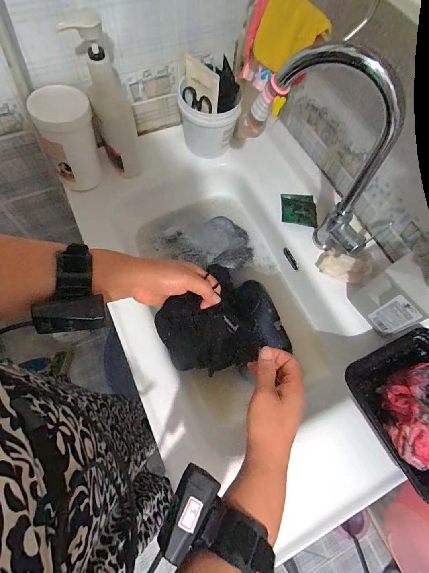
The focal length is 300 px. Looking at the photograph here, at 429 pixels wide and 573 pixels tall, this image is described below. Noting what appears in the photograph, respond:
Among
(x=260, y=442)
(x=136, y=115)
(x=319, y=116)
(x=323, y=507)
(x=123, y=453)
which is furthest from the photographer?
(x=136, y=115)

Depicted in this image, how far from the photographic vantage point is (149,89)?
612 millimetres

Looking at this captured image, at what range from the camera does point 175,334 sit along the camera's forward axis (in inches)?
22.79

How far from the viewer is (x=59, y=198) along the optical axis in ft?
2.45

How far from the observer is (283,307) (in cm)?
65.1

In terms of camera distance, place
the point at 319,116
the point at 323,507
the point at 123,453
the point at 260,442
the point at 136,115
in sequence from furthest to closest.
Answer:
the point at 136,115 → the point at 319,116 → the point at 123,453 → the point at 323,507 → the point at 260,442

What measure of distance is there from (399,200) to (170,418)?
0.50 m

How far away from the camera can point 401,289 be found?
43.5 cm

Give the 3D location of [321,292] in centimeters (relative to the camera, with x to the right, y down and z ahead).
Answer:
(21.6, 1.2, 61.1)

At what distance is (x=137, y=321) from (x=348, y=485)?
1.327ft

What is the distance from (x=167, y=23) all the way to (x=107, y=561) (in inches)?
32.57

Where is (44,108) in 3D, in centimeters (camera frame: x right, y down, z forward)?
(-27.9, -29.2, 50.0)

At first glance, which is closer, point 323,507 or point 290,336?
point 323,507

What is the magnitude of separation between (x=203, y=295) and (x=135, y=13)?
48.1cm

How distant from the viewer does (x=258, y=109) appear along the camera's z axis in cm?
43.3

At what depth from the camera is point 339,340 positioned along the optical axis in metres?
0.58

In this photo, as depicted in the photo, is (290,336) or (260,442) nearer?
(260,442)

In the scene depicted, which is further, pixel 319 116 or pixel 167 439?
pixel 319 116

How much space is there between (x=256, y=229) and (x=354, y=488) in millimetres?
501

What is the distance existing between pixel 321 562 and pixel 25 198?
4.664 ft

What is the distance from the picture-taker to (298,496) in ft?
1.46

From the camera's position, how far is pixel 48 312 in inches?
12.10

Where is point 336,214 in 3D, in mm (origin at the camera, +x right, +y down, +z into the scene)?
(211, -125, 526)
